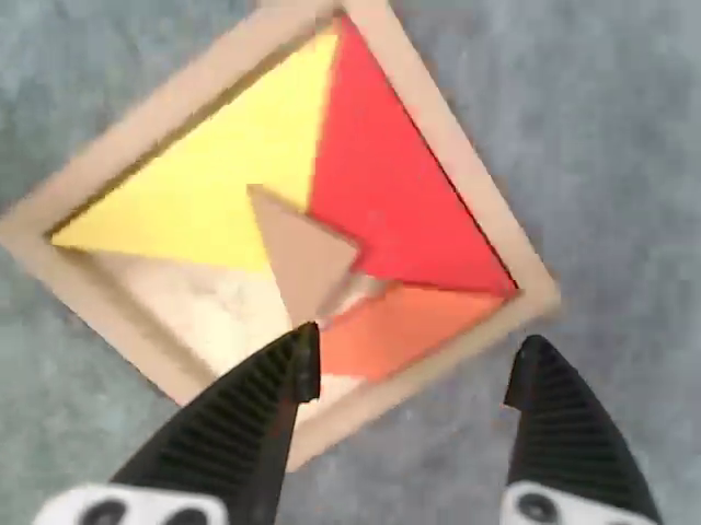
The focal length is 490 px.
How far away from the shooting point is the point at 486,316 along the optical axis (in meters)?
0.17

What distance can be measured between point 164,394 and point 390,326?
0.09 m

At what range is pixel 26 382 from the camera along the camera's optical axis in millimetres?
171

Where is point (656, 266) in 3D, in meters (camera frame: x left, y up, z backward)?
(-0.102, -0.001, -0.172)

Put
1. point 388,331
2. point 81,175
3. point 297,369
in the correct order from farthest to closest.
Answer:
1. point 388,331
2. point 81,175
3. point 297,369

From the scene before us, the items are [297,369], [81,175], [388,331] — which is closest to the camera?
[297,369]

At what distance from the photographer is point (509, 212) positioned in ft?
0.50

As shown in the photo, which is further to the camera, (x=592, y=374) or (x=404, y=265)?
(x=592, y=374)

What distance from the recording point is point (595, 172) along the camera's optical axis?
0.16 meters

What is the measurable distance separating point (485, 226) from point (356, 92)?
56mm

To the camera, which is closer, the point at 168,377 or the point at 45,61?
the point at 45,61

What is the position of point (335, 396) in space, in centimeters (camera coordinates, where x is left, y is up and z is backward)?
(0.9, -4.8, -17.8)

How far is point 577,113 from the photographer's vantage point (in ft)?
0.49

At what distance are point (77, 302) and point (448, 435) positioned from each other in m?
0.14

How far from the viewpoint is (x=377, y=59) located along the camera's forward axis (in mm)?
132

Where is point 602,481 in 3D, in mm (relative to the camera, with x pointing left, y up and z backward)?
(-39, -35, -80)

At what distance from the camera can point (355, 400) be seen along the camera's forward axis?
0.564 feet

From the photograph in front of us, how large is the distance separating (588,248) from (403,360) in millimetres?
73

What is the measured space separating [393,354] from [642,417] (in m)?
0.11

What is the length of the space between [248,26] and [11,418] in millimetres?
157

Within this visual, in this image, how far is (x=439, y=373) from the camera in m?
0.17

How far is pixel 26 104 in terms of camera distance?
0.449ft

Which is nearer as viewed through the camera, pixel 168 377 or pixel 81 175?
pixel 81 175
